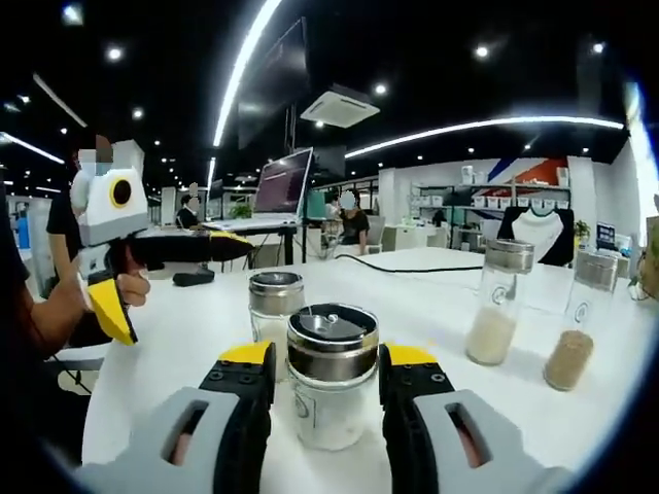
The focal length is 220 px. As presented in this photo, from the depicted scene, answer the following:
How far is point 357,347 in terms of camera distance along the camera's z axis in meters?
0.083

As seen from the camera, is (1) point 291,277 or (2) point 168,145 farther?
(2) point 168,145

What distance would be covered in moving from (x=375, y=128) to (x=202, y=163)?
4829mm

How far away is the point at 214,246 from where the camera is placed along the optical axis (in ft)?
0.626

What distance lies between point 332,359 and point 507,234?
1192mm

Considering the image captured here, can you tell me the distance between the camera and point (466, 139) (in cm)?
372.2

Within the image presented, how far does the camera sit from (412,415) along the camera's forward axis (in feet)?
0.153

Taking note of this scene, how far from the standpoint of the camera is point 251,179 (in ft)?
17.938

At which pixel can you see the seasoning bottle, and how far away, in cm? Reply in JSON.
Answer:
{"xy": [332, 386], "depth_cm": 8.4}

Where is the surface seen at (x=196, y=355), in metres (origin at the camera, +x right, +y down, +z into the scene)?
(-0.139, 0.115, 0.179)

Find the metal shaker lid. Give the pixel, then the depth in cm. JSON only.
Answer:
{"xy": [332, 340], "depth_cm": 8.3}

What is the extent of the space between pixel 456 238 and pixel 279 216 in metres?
4.633

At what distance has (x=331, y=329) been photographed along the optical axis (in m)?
0.092

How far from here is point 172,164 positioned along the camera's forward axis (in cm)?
492.8

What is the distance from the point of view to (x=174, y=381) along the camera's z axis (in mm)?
132

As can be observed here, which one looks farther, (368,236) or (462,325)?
(368,236)

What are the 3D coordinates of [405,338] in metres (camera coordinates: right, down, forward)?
(0.093, 0.109, 0.234)

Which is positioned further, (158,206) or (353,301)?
(158,206)

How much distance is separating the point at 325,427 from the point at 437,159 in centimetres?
584.8

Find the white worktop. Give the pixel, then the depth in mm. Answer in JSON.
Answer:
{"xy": [185, 329], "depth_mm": 225}
